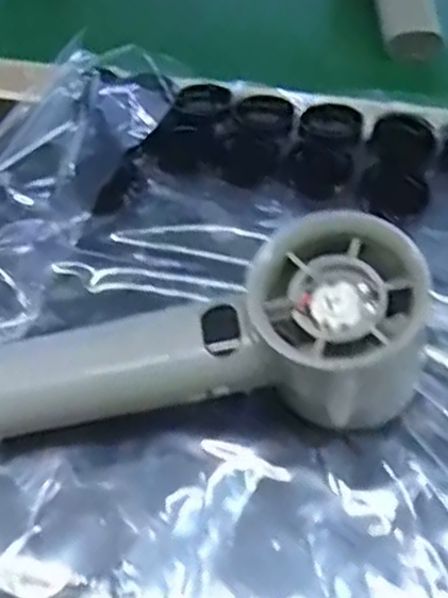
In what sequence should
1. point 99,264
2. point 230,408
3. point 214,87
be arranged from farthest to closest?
point 214,87 > point 99,264 > point 230,408

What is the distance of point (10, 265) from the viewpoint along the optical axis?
0.314 metres

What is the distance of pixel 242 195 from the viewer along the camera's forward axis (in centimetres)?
35.7

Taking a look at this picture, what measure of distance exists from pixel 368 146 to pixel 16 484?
0.213 metres

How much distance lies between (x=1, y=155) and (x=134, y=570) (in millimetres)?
196

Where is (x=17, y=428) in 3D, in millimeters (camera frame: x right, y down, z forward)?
(-73, 46, 271)

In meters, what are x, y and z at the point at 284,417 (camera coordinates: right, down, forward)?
(0.022, 0.043, 0.288)

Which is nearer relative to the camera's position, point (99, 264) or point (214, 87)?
point (99, 264)

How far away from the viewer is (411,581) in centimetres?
26.1

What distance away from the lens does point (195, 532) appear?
26.4 centimetres

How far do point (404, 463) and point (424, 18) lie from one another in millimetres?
286

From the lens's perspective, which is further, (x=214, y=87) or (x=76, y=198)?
(x=214, y=87)

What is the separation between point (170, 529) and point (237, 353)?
6.4 cm

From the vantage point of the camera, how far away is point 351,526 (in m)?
0.267

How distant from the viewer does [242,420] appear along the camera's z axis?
0.287 m

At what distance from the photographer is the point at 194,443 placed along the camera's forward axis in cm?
28.1

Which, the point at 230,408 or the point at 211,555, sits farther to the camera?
the point at 230,408

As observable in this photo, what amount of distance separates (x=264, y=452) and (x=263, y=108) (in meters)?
0.176

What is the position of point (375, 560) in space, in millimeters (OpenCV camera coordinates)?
(49, 86, 263)

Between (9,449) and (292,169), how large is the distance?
6.82 inches

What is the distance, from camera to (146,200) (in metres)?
0.350

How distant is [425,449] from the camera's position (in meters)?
0.276

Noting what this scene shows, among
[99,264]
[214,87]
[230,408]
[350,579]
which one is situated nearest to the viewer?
[350,579]
